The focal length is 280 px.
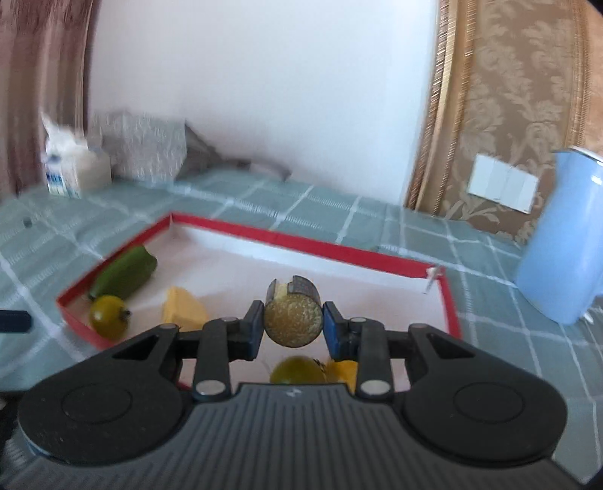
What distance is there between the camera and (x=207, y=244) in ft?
1.051

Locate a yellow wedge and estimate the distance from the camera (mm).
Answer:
(182, 307), 197 mm

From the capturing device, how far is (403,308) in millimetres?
259

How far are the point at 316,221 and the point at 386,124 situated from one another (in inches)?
14.43

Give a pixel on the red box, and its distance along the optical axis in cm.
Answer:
[309,245], 30.0 cm

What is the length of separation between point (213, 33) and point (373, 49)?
17.81 inches

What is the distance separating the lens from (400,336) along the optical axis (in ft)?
0.279

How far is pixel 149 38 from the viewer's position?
0.680 m

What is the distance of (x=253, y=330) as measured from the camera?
9.7 centimetres

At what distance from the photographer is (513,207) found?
489 millimetres

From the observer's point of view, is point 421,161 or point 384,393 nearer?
point 384,393

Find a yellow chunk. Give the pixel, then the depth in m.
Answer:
(343, 371), 0.172 m

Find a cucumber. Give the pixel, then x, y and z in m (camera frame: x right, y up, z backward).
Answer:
(126, 271), at (-0.151, -0.030, -0.222)

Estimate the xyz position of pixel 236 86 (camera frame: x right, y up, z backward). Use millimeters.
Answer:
(-153, 416, -682)

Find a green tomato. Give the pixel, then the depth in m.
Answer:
[297,371], 0.159 m

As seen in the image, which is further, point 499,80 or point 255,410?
point 499,80

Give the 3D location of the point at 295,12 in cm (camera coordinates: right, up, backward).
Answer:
(0.8, 57.5, -54.6)

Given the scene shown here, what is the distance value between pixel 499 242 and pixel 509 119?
0.266 meters

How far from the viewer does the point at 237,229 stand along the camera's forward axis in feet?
1.030

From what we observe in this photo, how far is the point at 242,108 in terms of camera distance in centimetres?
70.5

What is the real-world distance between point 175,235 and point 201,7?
2.458 ft

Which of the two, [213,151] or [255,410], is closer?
[255,410]
